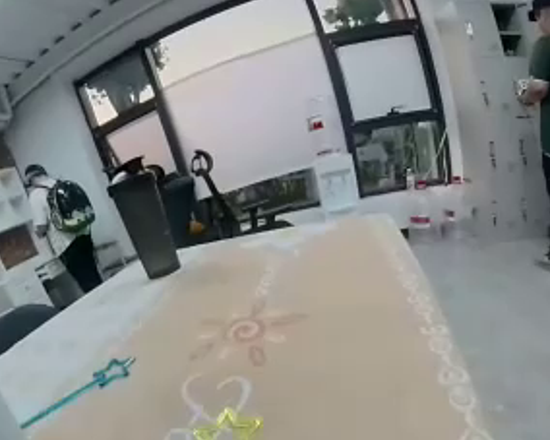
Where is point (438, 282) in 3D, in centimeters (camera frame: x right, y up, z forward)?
(104.8, -33.5, 180.6)

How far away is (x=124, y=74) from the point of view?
2891 millimetres

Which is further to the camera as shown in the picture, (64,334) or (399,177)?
(399,177)

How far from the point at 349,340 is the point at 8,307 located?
313.2 centimetres

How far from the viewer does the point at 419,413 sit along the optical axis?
133mm

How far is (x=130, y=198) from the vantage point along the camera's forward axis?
48.1cm

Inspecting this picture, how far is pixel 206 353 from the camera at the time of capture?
0.23 metres

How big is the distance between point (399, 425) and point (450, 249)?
8.171 feet

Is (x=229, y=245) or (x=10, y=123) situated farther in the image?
(x=10, y=123)

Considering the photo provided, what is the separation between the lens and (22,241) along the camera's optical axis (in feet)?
8.49

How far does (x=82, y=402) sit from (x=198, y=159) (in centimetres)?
200.1

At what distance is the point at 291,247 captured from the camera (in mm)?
489

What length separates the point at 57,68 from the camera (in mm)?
2530

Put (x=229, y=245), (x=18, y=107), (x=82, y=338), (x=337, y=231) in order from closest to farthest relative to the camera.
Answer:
(x=82, y=338) → (x=337, y=231) → (x=229, y=245) → (x=18, y=107)

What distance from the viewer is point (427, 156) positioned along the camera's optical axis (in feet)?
9.38

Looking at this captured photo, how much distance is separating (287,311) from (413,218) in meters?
2.49

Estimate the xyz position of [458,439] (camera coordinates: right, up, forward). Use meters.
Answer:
(0.097, -0.096, 0.112)

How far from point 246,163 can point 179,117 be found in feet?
2.78

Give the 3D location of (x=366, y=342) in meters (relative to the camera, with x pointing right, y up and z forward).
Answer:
(0.071, -0.086, 0.206)

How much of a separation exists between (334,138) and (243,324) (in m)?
2.32

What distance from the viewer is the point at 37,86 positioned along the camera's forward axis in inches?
102.55

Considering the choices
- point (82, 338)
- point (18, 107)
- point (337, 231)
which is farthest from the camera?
point (18, 107)
